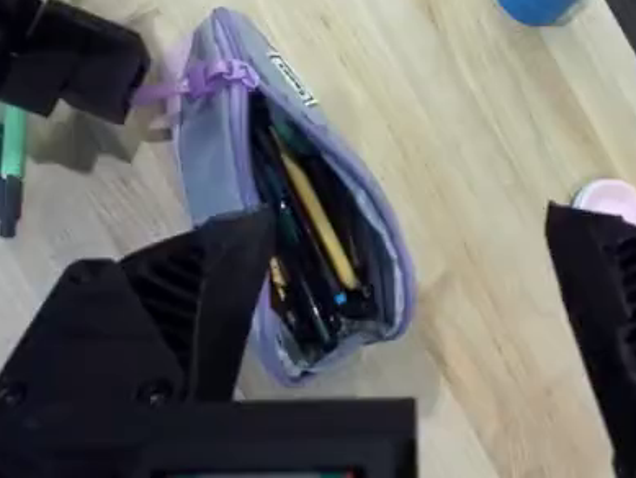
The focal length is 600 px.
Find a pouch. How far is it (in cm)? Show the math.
Location: (293, 239)
Endpoints: (197, 30), (359, 346)
Size in pixels = √((359 − 197)² + (346 − 30)²) = 355 px
Physical size ≈ 20.2 cm
Depth = focal length × physical size / size in pixels = 600 × 20.2 / 355 = 34.1 cm
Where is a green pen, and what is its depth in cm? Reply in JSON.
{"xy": [12, 167], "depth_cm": 33.0}
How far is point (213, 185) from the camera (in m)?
0.30
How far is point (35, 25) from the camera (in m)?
0.26
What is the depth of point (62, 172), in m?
0.35
